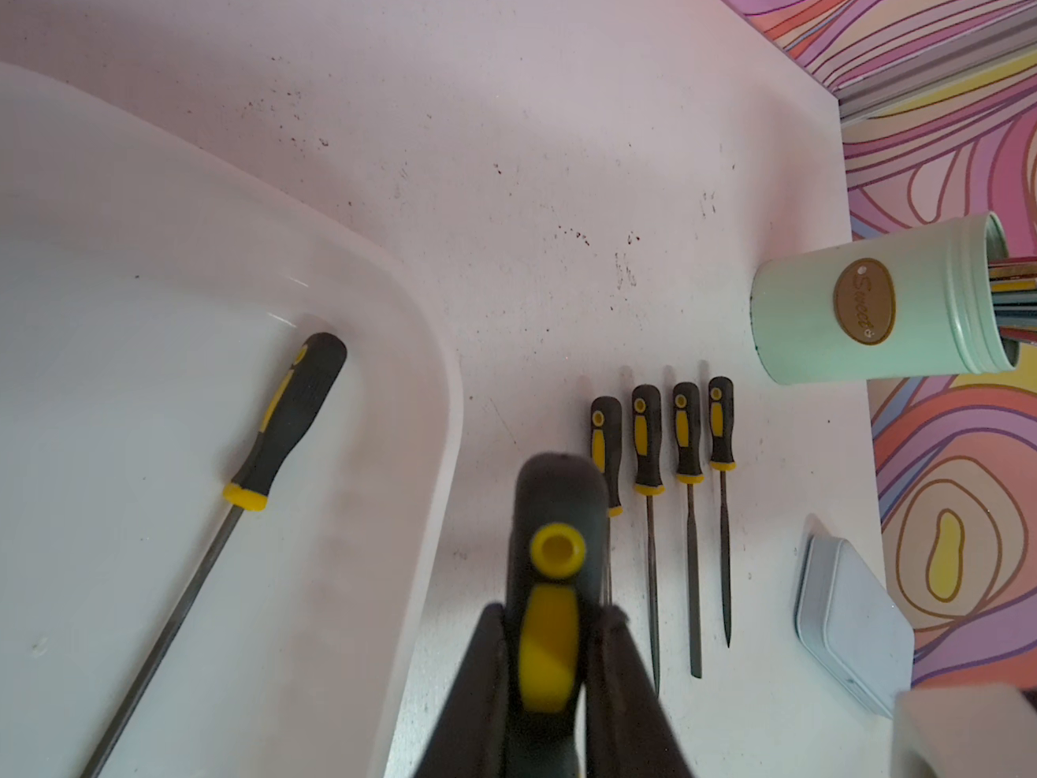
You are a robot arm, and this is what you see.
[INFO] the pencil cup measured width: 3.8 inches
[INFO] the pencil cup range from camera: 14.7 inches
